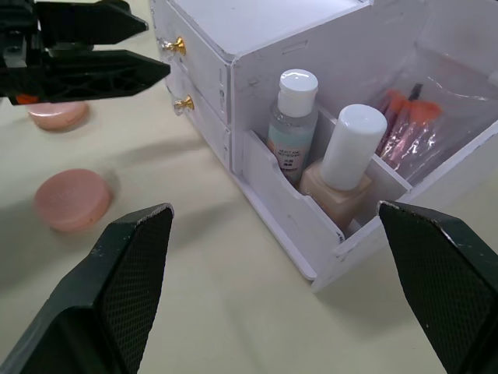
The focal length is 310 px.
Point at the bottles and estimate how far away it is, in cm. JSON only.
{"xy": [298, 114], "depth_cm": 18.0}
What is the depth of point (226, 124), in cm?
22.0
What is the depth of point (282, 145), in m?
0.20
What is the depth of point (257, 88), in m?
0.20
